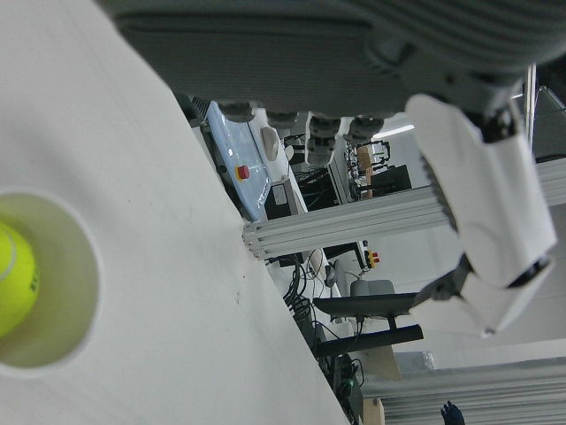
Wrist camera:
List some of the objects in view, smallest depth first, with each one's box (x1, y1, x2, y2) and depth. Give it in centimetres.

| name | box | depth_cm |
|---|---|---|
| yellow tennis ball | [0, 222, 39, 337] | 23.1 |
| white cup | [0, 189, 101, 378] | 24.3 |
| red emergency stop button | [236, 166, 250, 181] | 85.4 |

